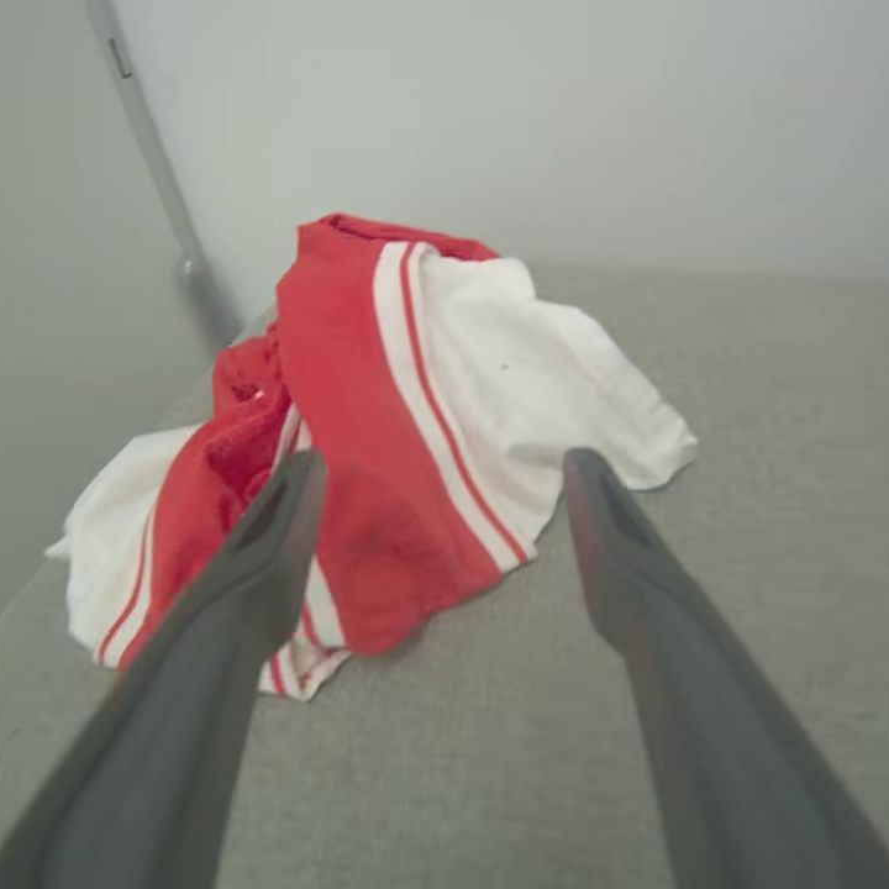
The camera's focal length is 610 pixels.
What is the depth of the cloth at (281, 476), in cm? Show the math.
Actual size ≈ 22.1 cm
Endpoints: (68, 605), (564, 306)
Size in pixels = sqrt((564 - 68)^2 + (605 - 306)^2) = 579 px
Distance from the camera = focal length * actual size / size in pixels = 610 * 22.1 / 579 = 23.3 cm
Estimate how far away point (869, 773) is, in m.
0.161
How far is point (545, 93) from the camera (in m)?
0.509
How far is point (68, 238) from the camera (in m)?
0.545
